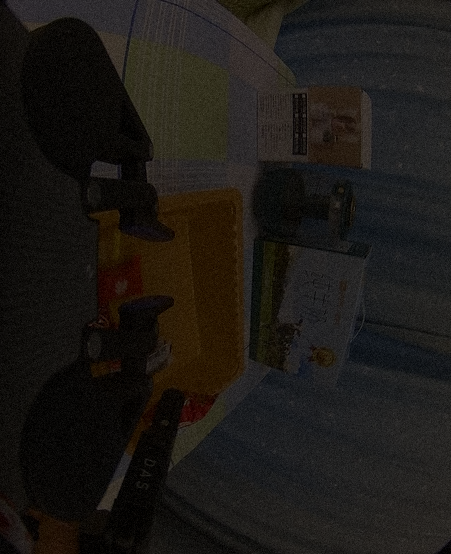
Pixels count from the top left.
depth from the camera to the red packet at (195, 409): Its depth is about 19.1 cm.
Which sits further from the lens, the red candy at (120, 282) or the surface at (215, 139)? The more distant is the surface at (215, 139).
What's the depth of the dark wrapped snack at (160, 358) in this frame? I'd say 29.6 cm.
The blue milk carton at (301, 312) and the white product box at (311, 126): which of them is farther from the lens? The blue milk carton is farther.
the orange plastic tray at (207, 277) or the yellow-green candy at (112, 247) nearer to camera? The nearer one is the yellow-green candy.
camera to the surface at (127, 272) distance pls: About 23.5 cm from the camera.
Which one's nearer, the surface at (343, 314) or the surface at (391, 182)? Pretty sure it's the surface at (343, 314).
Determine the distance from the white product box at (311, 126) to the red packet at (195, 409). Somewhere around 41.0 cm.
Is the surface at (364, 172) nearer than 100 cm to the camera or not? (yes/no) yes
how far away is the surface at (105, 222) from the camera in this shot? Approximately 16.4 cm.
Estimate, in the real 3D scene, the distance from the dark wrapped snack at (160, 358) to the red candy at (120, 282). I get 11.9 cm.
